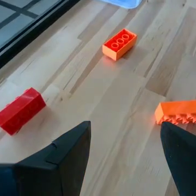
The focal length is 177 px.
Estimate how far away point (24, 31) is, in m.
0.33
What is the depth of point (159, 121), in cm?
25.1
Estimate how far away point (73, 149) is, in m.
0.07
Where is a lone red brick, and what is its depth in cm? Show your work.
Position in the image: (18, 110)
Opposite edges: (12, 101), (28, 120)
Span in pixels = sqrt((28 - 12)^2 + (120 - 101)^2) = 25 px
Real span: about 3.3 cm
Distance from the camera = focal length * real span / span in pixels = 177 * 3.3 / 25 = 23.4 cm
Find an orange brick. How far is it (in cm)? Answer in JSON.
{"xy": [181, 111], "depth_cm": 23.8}
